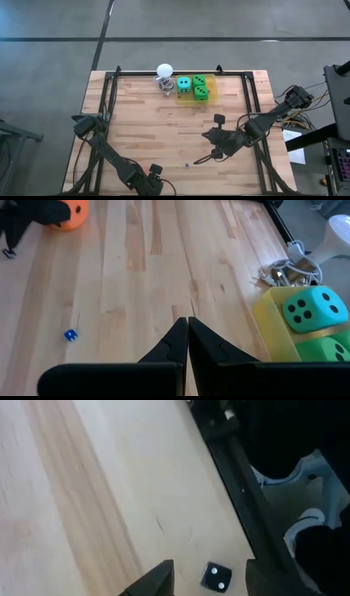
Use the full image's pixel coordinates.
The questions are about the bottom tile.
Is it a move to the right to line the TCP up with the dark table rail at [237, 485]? yes
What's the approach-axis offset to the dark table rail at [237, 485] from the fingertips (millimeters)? The dark table rail at [237, 485] is 52 millimeters ahead.
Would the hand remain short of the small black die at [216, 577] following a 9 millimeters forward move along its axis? yes
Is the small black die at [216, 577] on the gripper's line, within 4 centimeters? yes
